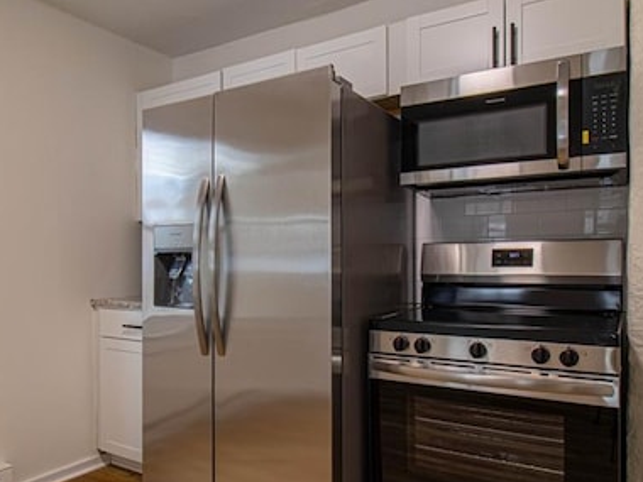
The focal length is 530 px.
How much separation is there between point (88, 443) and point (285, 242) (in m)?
1.85

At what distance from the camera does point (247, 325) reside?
2.01 m

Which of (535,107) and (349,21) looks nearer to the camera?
(535,107)

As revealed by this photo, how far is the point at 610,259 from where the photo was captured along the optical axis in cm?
218

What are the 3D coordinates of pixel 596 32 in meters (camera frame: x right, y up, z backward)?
(0.97, 0.74, -2.10)

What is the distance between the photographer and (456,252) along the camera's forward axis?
2.42 metres

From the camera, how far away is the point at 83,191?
9.49 feet

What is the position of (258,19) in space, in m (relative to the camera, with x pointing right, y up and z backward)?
(-0.37, 1.24, -3.04)

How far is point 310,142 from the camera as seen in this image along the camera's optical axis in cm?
192

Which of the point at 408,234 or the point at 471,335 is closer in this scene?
the point at 471,335

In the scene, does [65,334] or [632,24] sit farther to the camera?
[65,334]

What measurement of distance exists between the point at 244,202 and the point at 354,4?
4.84 ft

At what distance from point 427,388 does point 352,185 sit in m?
0.77

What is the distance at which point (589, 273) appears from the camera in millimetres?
2193

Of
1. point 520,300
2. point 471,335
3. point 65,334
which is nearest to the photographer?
point 471,335

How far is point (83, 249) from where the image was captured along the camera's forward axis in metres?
2.88

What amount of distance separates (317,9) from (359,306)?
5.78ft

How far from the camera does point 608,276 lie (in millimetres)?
2174

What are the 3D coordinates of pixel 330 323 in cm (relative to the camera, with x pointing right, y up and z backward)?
(3, -29, -186)

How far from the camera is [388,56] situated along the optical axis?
247cm

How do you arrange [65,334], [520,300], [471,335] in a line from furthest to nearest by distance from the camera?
[65,334], [520,300], [471,335]

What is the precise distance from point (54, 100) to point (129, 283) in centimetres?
112

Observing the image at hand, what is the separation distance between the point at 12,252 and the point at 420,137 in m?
2.00
